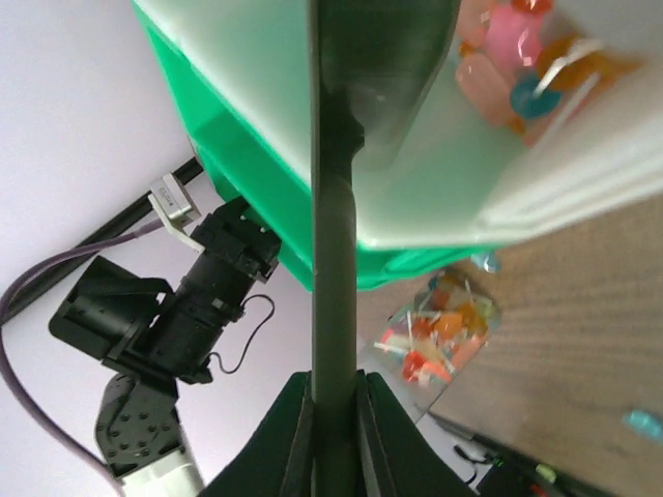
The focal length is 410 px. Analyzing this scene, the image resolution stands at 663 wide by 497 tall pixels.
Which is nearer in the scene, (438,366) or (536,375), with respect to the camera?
(438,366)

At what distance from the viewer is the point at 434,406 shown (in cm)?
76.5

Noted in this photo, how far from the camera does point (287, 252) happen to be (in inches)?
15.00

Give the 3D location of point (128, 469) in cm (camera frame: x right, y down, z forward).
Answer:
(-17.0, 18.7, 33.9)

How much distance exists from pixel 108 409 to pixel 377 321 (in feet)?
1.29

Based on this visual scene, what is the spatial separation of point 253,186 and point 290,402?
23.6 centimetres

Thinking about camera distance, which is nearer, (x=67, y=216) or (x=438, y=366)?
(x=438, y=366)

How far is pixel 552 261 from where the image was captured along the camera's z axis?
21.5cm

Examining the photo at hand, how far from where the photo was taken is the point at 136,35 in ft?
1.67

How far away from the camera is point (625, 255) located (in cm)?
17.5

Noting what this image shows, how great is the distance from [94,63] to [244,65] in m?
0.44

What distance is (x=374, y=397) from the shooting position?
0.08m

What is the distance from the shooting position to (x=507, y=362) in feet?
1.17

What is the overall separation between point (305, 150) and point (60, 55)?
0.45m

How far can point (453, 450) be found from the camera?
86.5cm

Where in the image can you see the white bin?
(580, 175)

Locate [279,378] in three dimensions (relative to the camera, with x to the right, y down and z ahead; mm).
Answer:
(-105, 271, 840)

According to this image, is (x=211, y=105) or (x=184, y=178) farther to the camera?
(x=184, y=178)
